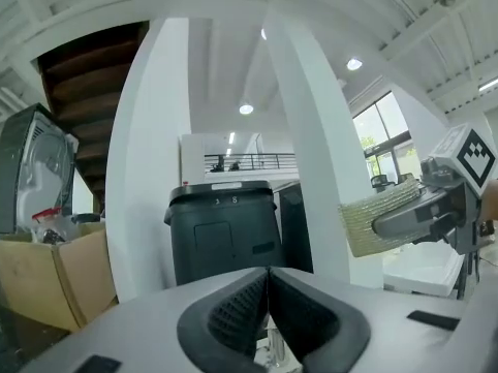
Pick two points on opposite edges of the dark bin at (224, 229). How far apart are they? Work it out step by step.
Actual size ≈ 52.4 cm
Opposite edges: (171, 237), (275, 218)
Size in the image = √((275 - 171)² + (237 - 218)²) = 106 px
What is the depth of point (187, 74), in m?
2.42
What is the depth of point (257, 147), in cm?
589.8
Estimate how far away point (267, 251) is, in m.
0.75
